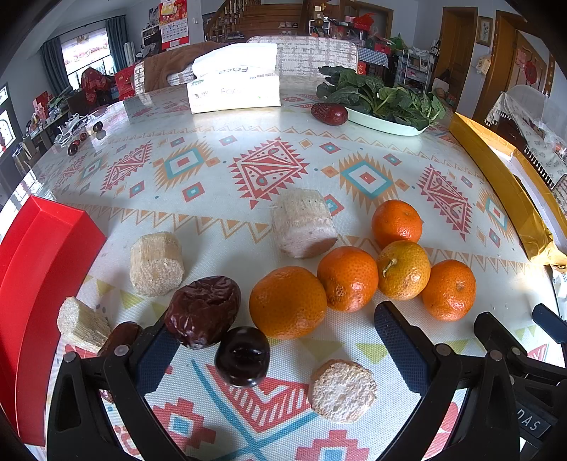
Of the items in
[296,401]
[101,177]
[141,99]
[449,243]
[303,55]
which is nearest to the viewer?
[296,401]

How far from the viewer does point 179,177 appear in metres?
0.19

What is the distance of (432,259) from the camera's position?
13.3cm

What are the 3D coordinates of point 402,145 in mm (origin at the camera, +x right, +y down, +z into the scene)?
(153, -121, 231)

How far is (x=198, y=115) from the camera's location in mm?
284

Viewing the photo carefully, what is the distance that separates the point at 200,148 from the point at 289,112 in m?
0.14

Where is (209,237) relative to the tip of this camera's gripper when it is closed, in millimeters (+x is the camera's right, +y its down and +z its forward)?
(-50, -36, 15)

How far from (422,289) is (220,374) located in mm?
110

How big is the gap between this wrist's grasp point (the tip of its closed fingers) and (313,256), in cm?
3.1

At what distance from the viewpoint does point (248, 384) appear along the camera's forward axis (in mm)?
75

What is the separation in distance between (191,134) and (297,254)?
0.742 ft

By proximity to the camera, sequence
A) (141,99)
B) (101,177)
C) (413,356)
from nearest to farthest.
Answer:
(413,356)
(101,177)
(141,99)

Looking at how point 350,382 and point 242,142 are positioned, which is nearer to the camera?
point 350,382

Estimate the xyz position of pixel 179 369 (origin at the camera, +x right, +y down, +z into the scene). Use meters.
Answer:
(-0.056, 0.071, 0.093)

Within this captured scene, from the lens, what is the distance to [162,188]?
0.18 metres

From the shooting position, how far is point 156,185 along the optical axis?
7.16 inches

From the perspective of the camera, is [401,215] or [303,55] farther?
[303,55]

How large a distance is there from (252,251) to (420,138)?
11.59 inches

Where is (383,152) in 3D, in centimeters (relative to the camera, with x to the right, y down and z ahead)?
(11.4, -9.9, 21.6)

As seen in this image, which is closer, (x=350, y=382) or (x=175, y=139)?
(x=350, y=382)

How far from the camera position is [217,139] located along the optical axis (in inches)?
8.97

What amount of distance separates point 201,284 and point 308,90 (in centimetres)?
41.6

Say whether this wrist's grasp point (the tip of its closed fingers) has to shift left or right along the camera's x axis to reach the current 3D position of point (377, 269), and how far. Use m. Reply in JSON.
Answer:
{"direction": "right", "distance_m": 0.047}

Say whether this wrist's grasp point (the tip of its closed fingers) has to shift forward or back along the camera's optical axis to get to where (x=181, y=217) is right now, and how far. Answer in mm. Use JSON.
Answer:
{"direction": "forward", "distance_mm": 25}

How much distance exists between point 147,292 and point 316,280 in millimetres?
98

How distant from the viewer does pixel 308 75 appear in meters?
0.62

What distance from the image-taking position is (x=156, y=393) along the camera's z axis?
0.08 metres
